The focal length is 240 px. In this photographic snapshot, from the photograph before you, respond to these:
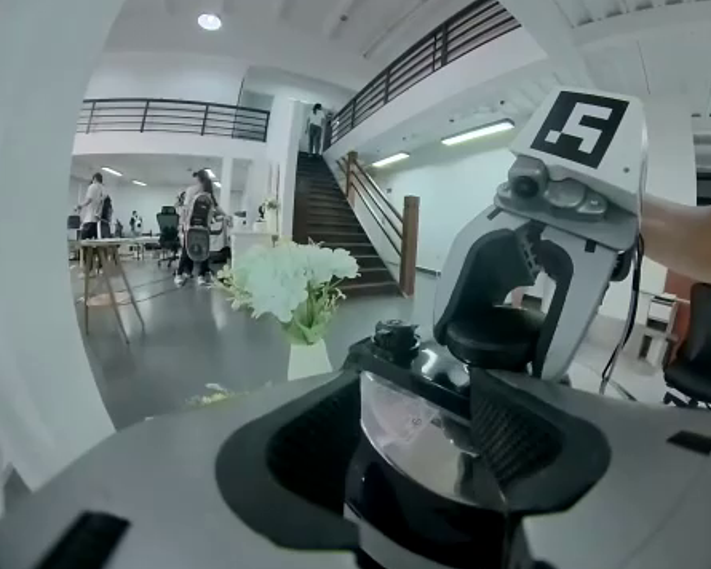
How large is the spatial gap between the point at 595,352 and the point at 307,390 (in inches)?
114.75

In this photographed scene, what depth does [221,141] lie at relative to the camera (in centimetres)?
484.4

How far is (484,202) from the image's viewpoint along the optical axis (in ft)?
10.121

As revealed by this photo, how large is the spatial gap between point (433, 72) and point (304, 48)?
449.1 cm

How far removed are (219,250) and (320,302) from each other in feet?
15.583

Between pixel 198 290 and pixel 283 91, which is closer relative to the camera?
pixel 198 290

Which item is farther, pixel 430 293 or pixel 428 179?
pixel 428 179

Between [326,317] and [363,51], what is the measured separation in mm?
7541

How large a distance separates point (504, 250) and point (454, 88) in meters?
2.861

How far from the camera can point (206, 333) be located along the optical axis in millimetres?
2107

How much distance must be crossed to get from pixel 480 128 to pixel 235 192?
5.331 m

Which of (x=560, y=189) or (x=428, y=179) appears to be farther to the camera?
(x=428, y=179)

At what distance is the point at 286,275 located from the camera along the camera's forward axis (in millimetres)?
281

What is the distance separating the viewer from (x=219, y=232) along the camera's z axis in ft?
14.109

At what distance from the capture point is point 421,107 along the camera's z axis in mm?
2448

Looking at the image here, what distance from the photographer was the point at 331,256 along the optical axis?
333 millimetres

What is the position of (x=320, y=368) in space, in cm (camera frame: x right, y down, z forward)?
(-5.5, 12.6, 36.6)

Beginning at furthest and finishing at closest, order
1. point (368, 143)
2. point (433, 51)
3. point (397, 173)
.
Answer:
point (397, 173), point (368, 143), point (433, 51)

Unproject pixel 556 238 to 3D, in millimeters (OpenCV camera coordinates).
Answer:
(122, -25, 113)

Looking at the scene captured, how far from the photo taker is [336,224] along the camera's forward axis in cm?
375.8

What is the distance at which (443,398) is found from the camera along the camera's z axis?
117 millimetres

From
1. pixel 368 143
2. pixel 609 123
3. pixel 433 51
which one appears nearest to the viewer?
pixel 609 123

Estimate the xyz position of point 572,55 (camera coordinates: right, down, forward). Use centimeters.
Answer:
(155.8, -174.9, 84.9)
